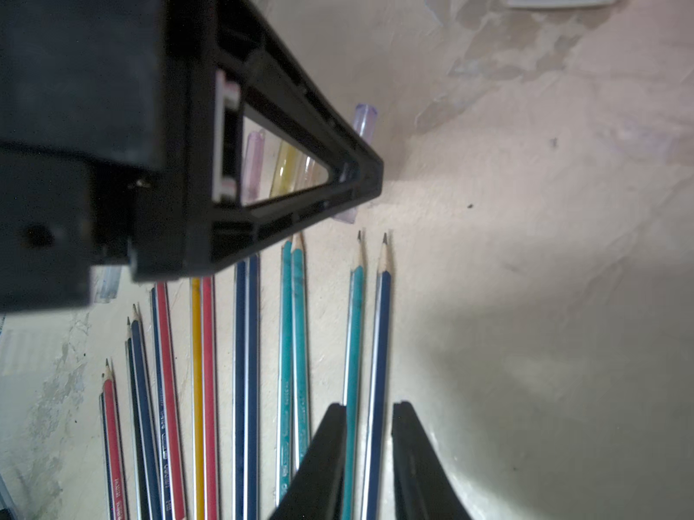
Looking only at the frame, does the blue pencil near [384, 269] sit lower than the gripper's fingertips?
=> no
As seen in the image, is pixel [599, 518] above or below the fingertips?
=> below
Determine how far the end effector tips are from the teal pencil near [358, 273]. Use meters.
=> 0.071 meters
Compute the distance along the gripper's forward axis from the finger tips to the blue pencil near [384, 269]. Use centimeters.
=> 6.5 centimeters
